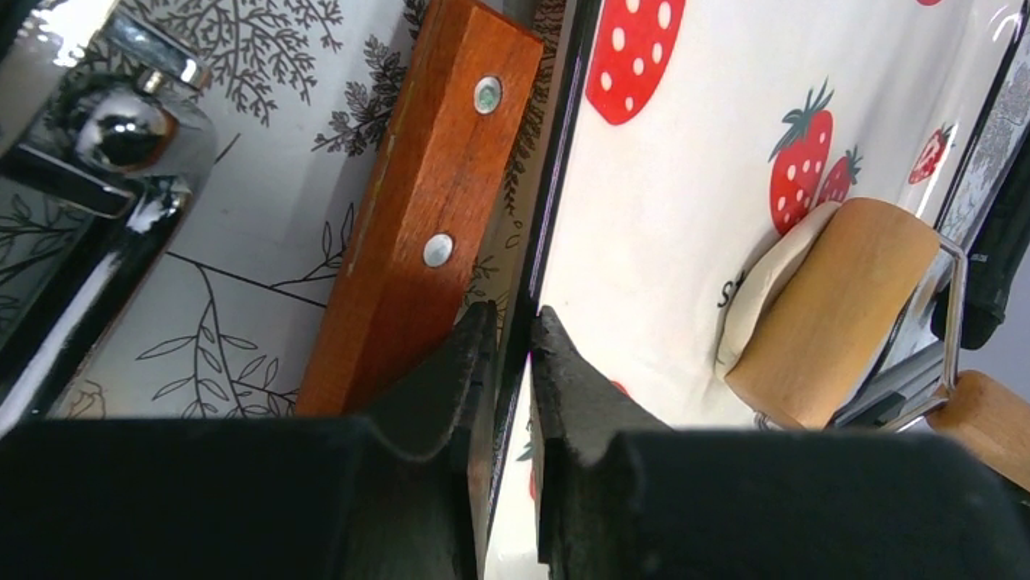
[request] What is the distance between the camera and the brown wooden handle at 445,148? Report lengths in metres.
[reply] 0.111 metres.
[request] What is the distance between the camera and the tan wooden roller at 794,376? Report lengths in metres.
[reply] 0.243 metres.
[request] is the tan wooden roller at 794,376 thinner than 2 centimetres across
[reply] No.
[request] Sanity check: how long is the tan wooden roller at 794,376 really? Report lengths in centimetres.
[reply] 10.2 centimetres.
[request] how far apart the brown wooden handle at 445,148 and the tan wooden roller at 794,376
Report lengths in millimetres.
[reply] The distance is about 192 millimetres.
